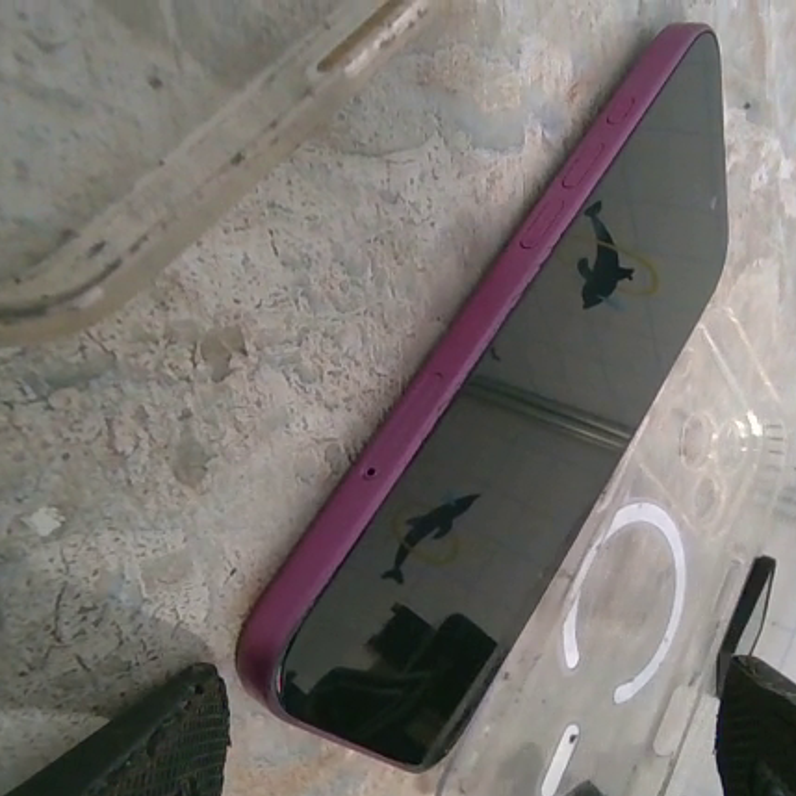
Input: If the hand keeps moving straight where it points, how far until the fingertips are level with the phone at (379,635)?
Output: 1.7cm.
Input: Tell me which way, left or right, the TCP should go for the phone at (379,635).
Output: Left.
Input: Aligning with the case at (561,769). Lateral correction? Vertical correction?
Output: 3.3cm right, 14.4cm down.
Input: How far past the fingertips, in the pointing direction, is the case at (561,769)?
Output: 10.5cm.
